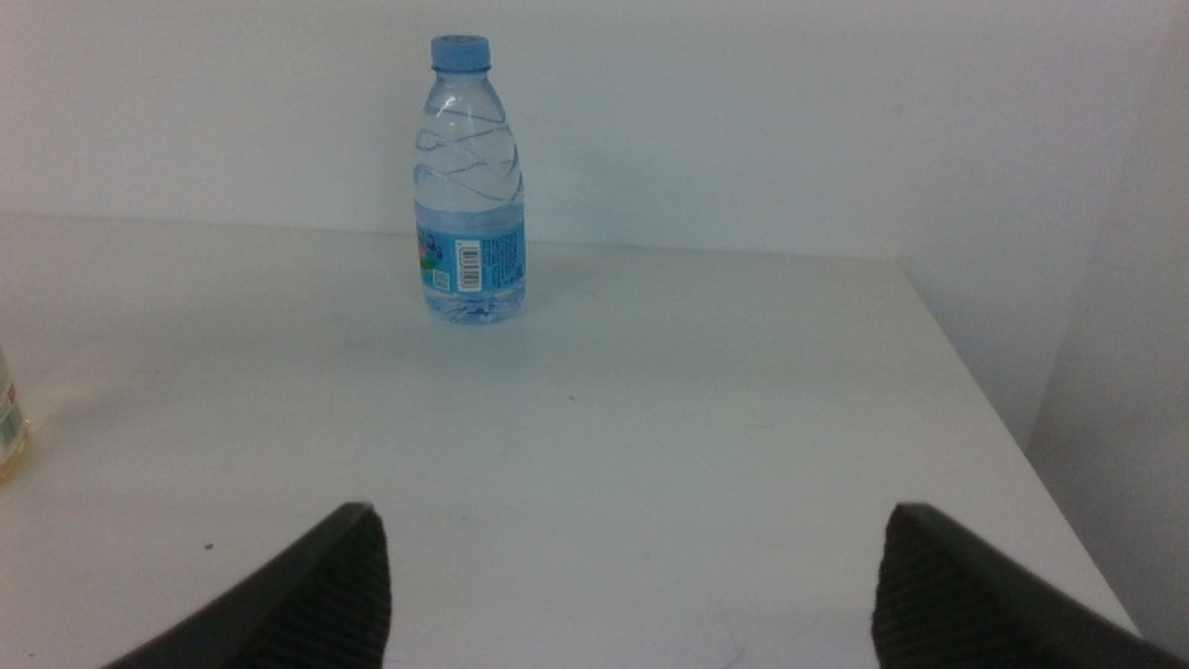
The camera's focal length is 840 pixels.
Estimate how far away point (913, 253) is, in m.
0.65
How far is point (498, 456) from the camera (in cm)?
40.9
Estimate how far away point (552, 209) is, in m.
0.65
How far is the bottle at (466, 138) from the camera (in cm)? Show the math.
True span: about 16.8 cm
Edge pixels: (463, 35), (473, 321)
Span in pixels = sqrt((473 - 463)^2 + (321 - 35)^2) = 286 px
Depth = focal length * true span / span in pixels = 840 * 16.8 / 286 = 49.3 cm
